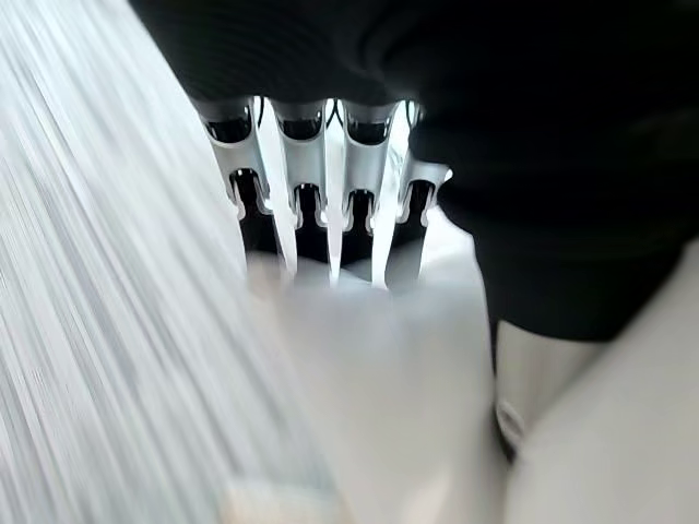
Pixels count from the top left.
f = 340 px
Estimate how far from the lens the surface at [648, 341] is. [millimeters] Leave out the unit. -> 67
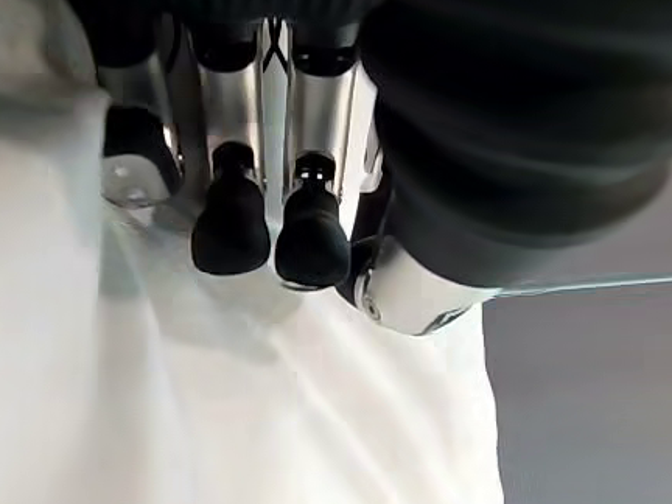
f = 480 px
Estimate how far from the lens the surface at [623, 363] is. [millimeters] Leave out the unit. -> 878
